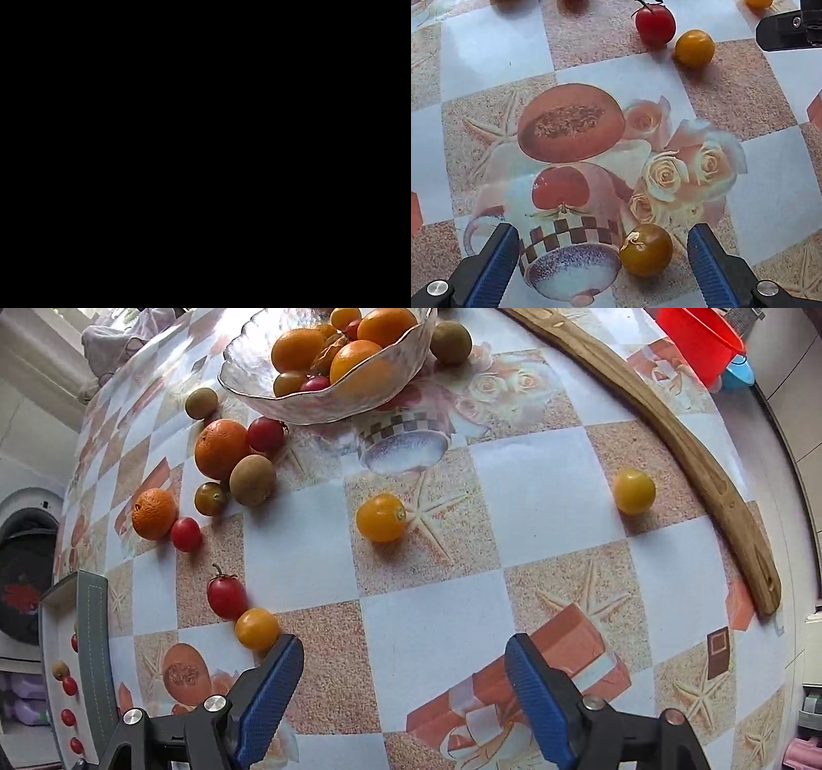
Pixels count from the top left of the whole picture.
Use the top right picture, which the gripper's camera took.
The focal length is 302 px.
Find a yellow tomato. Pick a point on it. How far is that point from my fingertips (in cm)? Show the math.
Where the fingertips would meet: pixel (602, 227), depth ≈ 13.1 cm
Yellow tomato: pixel (646, 250), depth ≈ 11.4 cm
Forward = object depth - fingertip depth = 11.4 - 13.1 = -1.7 cm
Right of the fingertips ≈ 1.7 cm
Down from the fingertips ≈ 0.5 cm
Distance = sqrt(forward^2 + right^2 + down^2) = sqrt((-1.7)^2 + 1.7^2 + 0.5^2) = 2.5 cm
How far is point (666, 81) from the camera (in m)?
0.158
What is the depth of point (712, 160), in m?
0.146
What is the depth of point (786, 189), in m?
0.143
